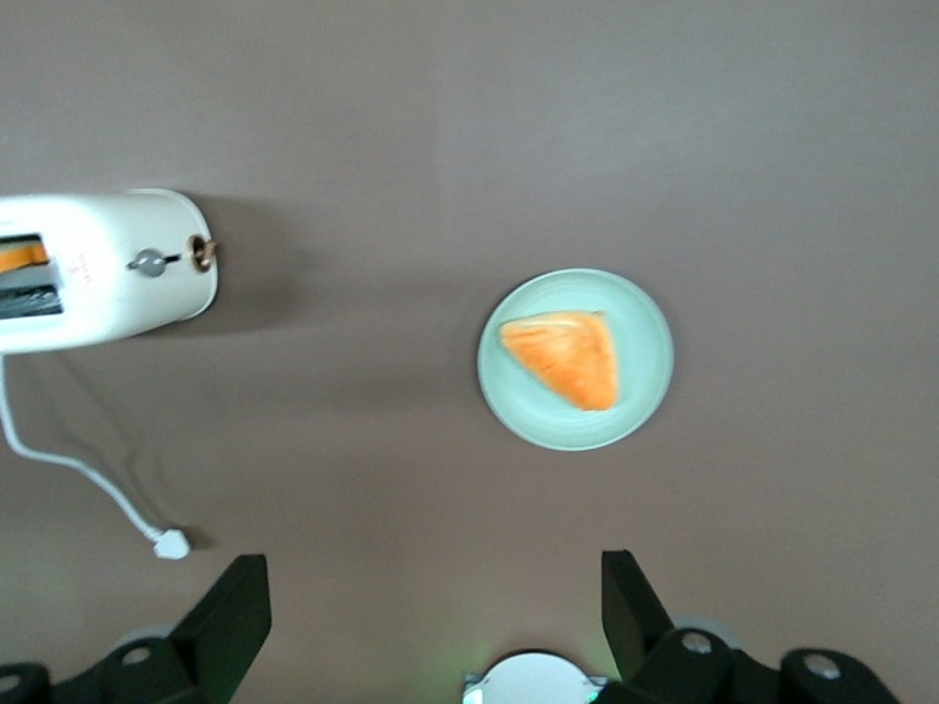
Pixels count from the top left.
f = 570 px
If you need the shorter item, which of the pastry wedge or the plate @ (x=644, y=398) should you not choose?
The plate.
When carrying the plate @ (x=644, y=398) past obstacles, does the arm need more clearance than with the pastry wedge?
Yes.
